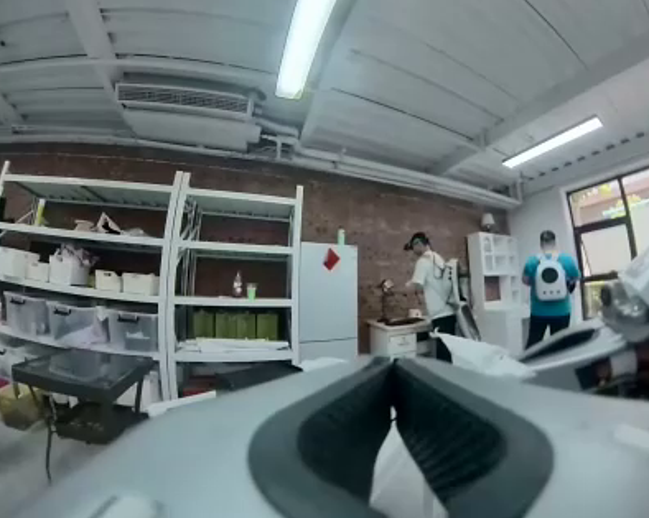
Q: Estimate how far point x=292, y=316 lies from point x=371, y=319 in the physical scene. A rough figure will do.
A: 1.2 m
Q: Along the viewing direction, how far away is point x=292, y=316? A rough figure will do.
A: 2.1 m
Q: Farther one, point x=404, y=260 or point x=252, y=127?
A: Point x=404, y=260
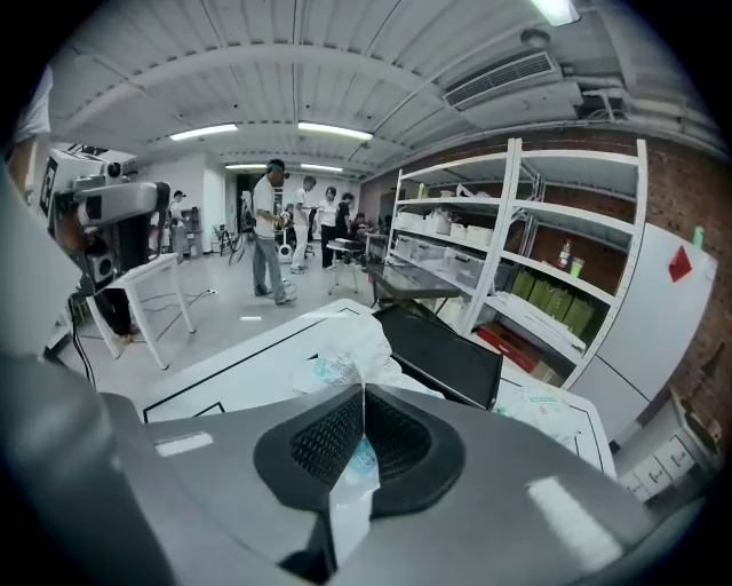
Q: Estimate how far point x=475, y=275 lies from point x=410, y=179 in the physical scene. A rough figure will do.
A: 2.1 m
Q: Along the viewing direction, how far away is point x=432, y=374? A rough figure will do.
A: 0.2 m
Q: Farther one, point x=342, y=268 or point x=407, y=215?
A: Point x=342, y=268
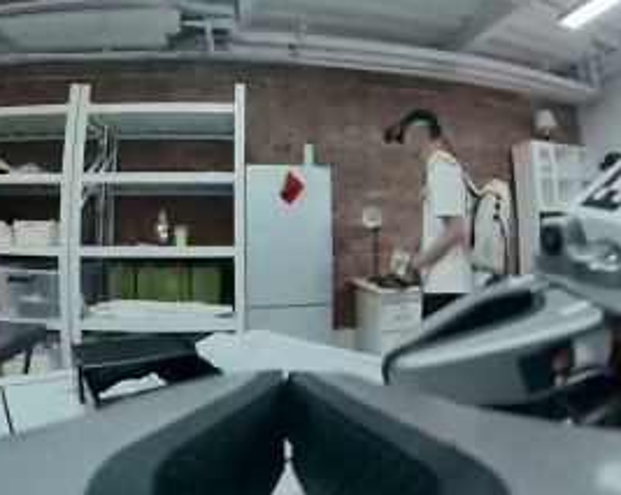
Q: Estimate how far point x=203, y=300 lies from point x=484, y=63 in the physical scene. A rough figure will do.
A: 3.0 m
Q: Along the viewing direction, how far away is point x=203, y=300? A rough figure will do.
A: 2.2 m
Q: Farther one, point x=484, y=63 or point x=440, y=349?
A: Point x=484, y=63
